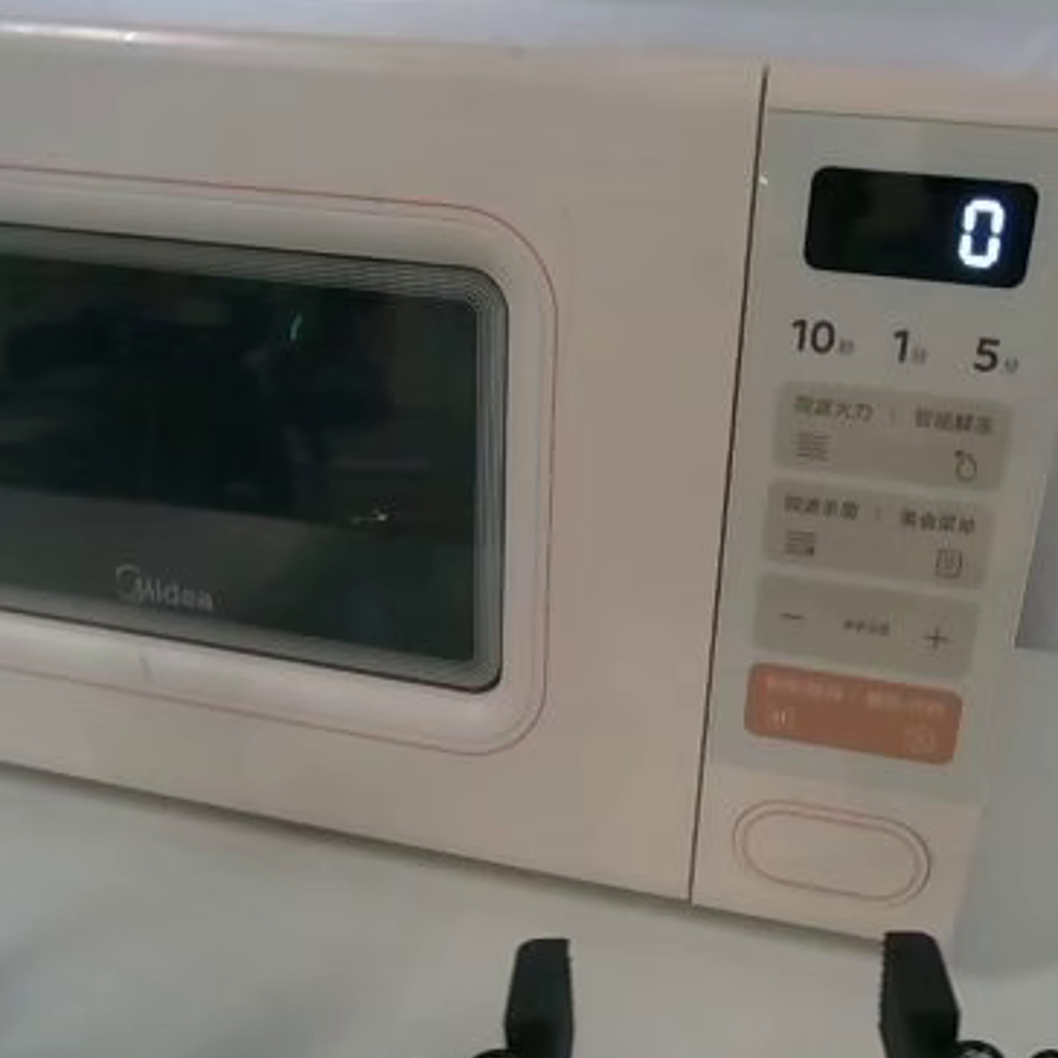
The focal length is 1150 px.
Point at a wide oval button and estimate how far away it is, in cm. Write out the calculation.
Position in the image: (821, 847)
Edge pixels: (732, 837), (928, 867)
Span in the image = √((928 − 732)² + (867 − 837)²) = 198 px
Actual span ≈ 5.7 cm
Depth = focal length × actual span / span in the image = 1150 × 5.7 / 198 = 33.1 cm
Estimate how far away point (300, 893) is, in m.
0.366
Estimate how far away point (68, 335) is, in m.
0.334
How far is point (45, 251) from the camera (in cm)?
32.4
